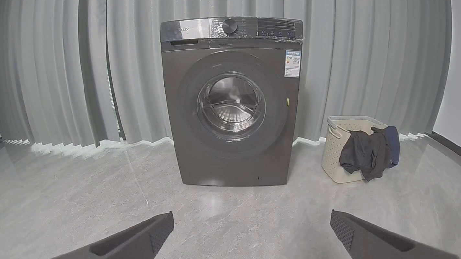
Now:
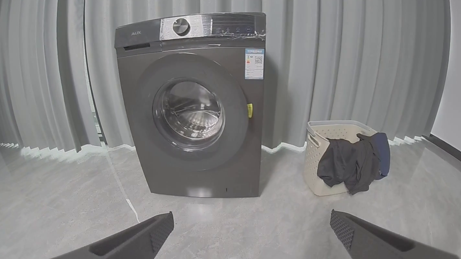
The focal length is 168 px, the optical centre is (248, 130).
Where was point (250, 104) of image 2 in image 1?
[287, 99]
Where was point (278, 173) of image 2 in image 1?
[300, 164]
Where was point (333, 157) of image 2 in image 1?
[354, 146]
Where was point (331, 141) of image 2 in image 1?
[352, 132]
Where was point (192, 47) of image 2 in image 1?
[239, 46]
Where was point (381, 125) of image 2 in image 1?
[387, 121]
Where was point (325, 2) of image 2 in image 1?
[340, 8]
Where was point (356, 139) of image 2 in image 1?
[371, 132]
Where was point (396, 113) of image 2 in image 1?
[401, 111]
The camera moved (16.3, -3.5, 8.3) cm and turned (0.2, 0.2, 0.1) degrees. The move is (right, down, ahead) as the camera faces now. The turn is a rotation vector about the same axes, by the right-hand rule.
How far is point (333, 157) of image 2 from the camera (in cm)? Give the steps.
Match in image 1: (354, 146)
Lens distortion: too large to triangulate
Depth by eye ~ 68.7 cm
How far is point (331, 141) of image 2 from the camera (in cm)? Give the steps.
Match in image 1: (352, 132)
Lens distortion: too large to triangulate
Depth by eye ~ 70.2 cm
